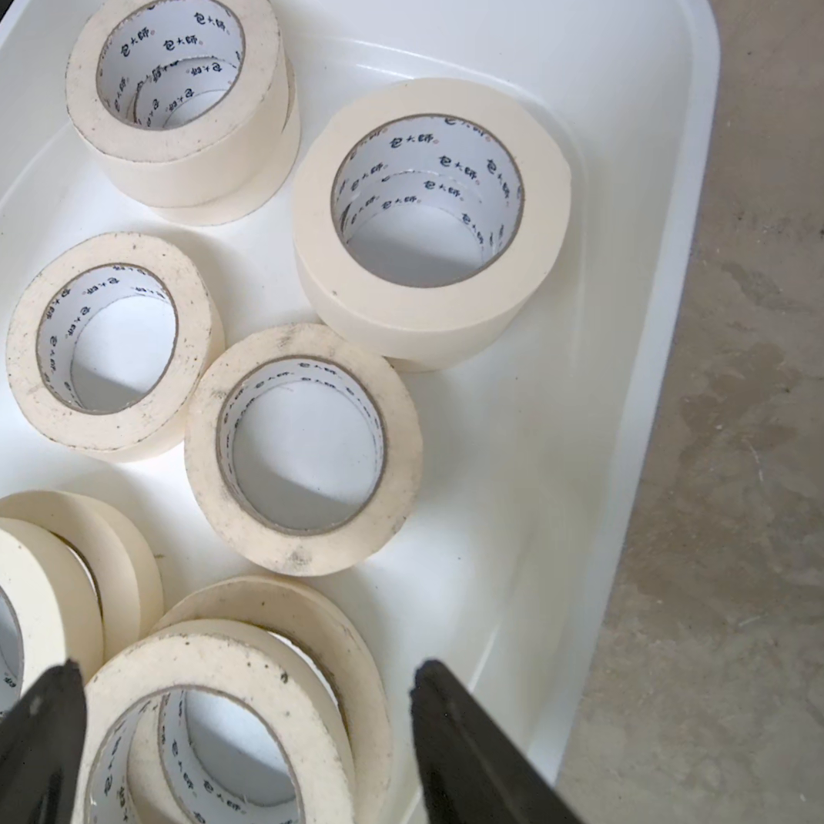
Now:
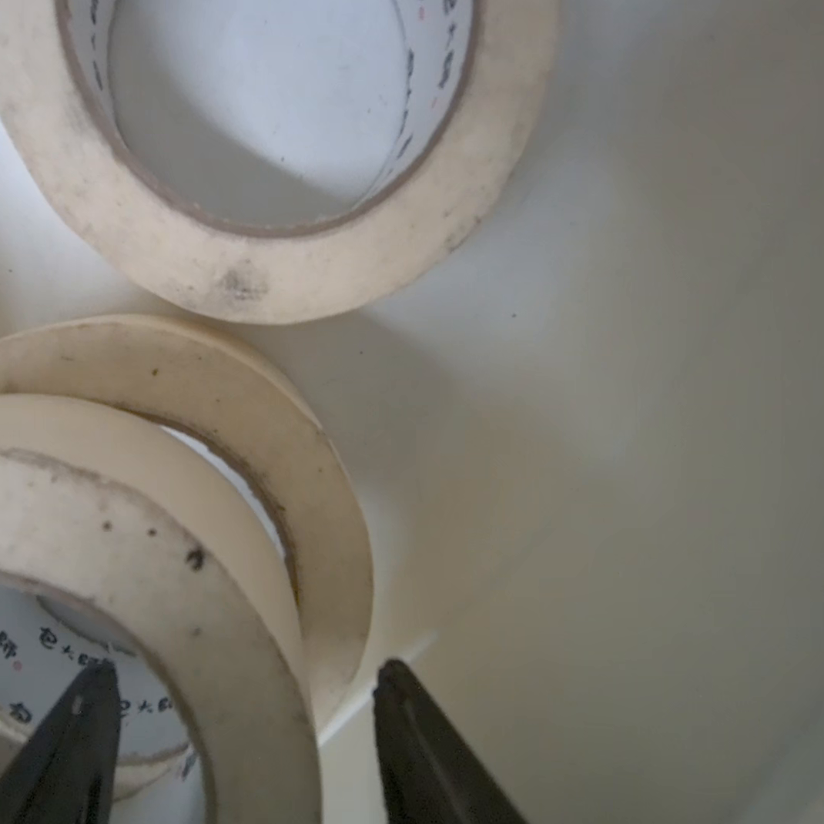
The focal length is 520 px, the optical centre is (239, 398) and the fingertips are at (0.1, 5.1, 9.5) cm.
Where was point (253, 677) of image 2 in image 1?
[314, 736]
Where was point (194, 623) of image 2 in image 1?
[286, 709]
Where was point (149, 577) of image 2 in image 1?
[266, 687]
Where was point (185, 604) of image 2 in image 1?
[281, 699]
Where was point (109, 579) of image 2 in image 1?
[250, 688]
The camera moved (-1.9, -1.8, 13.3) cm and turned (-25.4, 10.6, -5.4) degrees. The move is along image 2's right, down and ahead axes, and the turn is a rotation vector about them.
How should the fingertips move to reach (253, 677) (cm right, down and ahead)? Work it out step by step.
Same point in image 1: (314, 736)
Lens distortion: small, but non-square pixels can throw off triangulation
Depth by eye ≈ 8.0 cm
Right of the camera ≈ 0.2 cm
Down from the camera ≈ 4.0 cm
Offset = (right, down, depth) − fingertips = (0.2, 4.0, 8.0) − (0.1, 5.1, 9.5) = (0.1, -1.1, -1.5) cm
Is that point where the fingertips would close? maybe
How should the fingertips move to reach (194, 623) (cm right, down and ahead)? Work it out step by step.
Same point in image 1: (286, 709)
Lens distortion: small, but non-square pixels can throw off triangulation
Depth by eye ≈ 7.8 cm
Right of the camera ≈ -0.7 cm
Down from the camera ≈ 3.1 cm
Offset = (right, down, depth) − fingertips = (-0.7, 3.1, 7.8) − (0.1, 5.1, 9.5) = (-0.8, -2.0, -1.7) cm
Is that point where the fingertips would close? no
